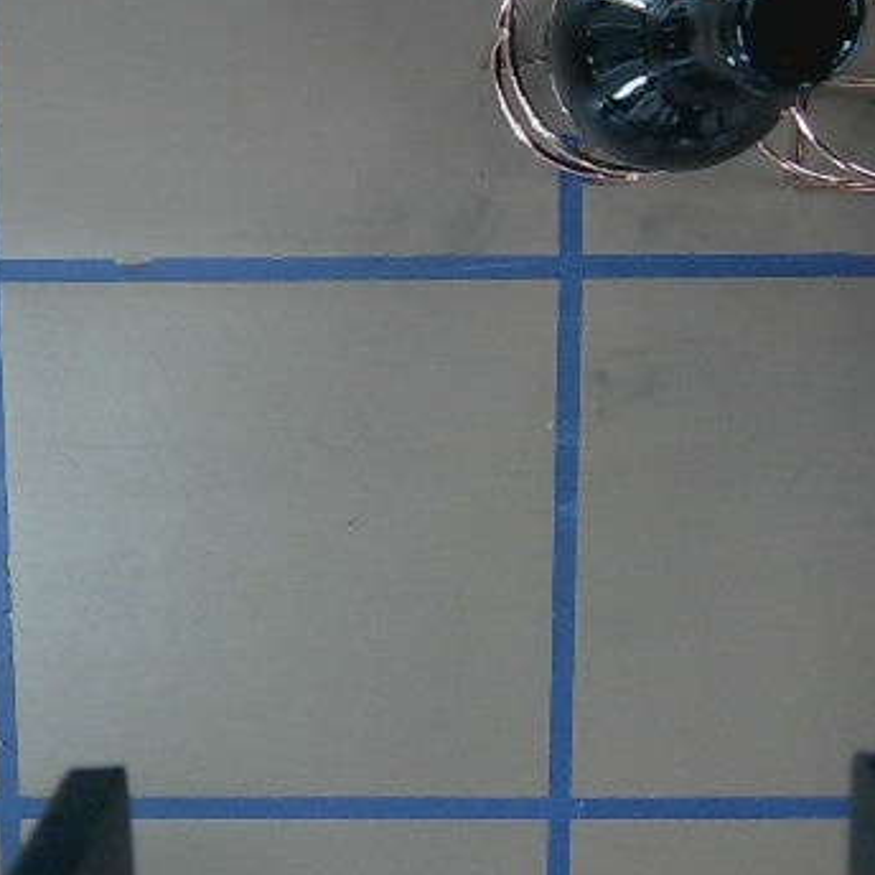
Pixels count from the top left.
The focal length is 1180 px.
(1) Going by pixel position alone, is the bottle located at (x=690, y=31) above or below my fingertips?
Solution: Above.
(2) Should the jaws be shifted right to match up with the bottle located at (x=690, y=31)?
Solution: Yes.
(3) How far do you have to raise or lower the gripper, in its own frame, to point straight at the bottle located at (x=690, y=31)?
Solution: 0.123 m up.
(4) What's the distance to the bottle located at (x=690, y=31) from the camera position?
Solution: 0.280 m.
